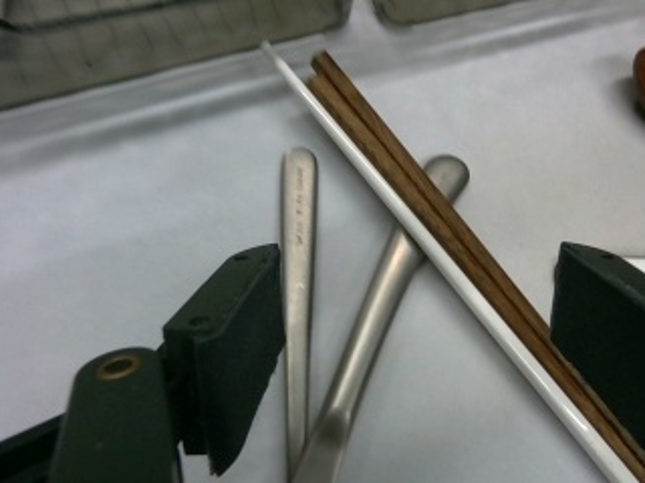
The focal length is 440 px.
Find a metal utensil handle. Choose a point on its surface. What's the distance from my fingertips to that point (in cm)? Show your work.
Where the fingertips would meet: at (421, 271), depth ≈ 11.4 cm
Metal utensil handle: at (301, 162), depth ≈ 16.3 cm
Ahead = object depth - fingertip depth = 16.3 - 11.4 = 4.9 cm
Right of the fingertips ≈ -4.1 cm
Down from the fingertips ≈ -3.7 cm
Straight-line distance = √(ahead² + right² + down²) = √(4.9² + (-4.1)² + (-3.7)²) = 7.4 cm
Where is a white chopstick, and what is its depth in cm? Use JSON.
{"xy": [605, 457], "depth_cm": 15.6}
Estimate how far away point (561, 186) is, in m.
0.192
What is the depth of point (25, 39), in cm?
12.2
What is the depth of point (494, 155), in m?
0.188
